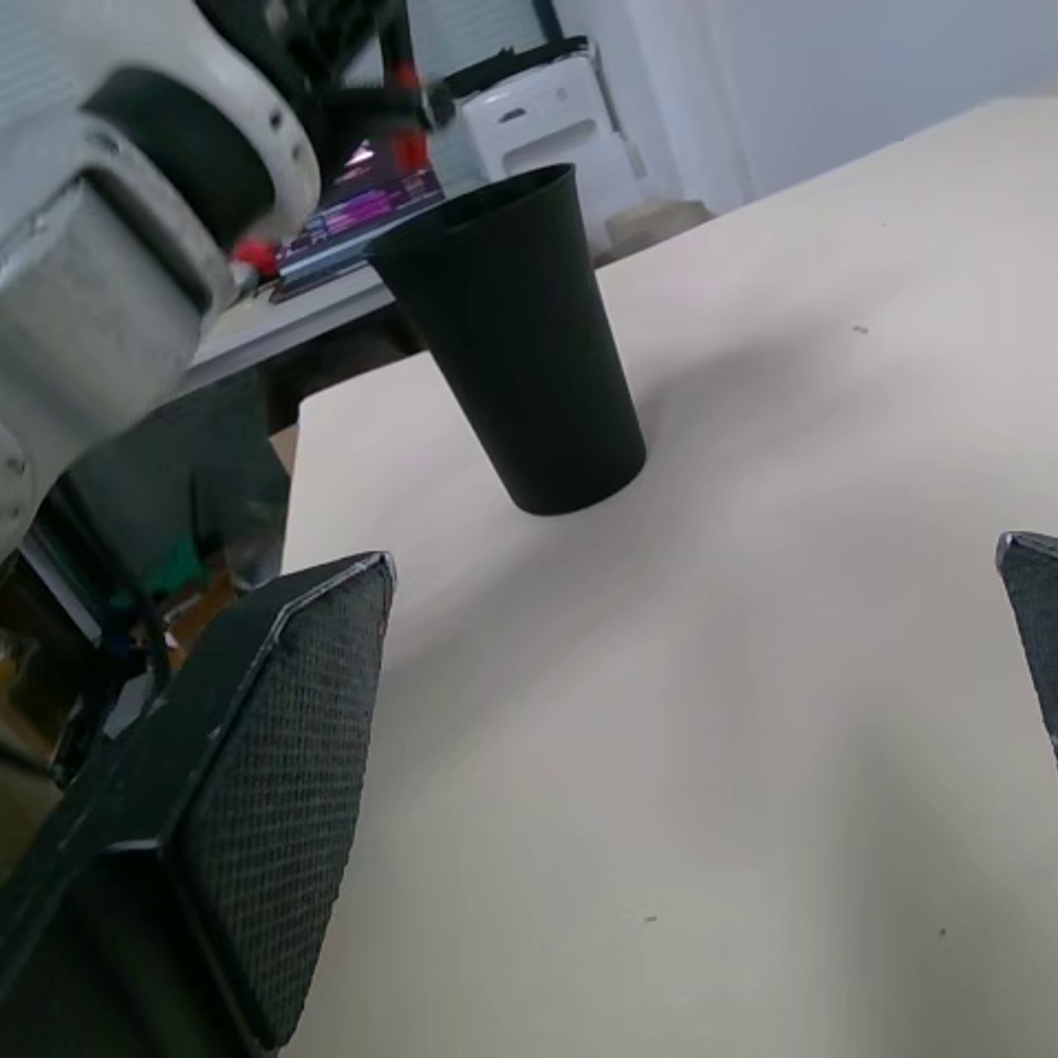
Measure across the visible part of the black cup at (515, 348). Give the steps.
True span ≈ 13.7 cm
Opposite edges: (464, 194), (570, 512)
Span in pixels = √((570 - 464)² + (512 - 194)²) = 335 px
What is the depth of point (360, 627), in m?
0.092
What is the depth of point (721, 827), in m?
0.187
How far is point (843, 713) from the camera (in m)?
0.201
